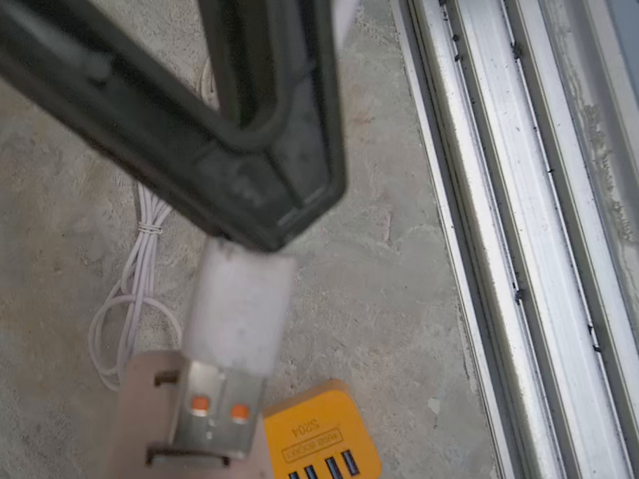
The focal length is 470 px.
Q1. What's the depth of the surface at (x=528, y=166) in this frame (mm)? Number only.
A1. 308

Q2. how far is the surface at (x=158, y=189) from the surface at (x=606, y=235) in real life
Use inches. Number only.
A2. 11.7

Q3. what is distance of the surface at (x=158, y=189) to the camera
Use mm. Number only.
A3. 60

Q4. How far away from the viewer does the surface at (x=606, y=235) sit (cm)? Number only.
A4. 30.5

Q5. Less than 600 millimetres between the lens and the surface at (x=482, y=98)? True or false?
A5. true

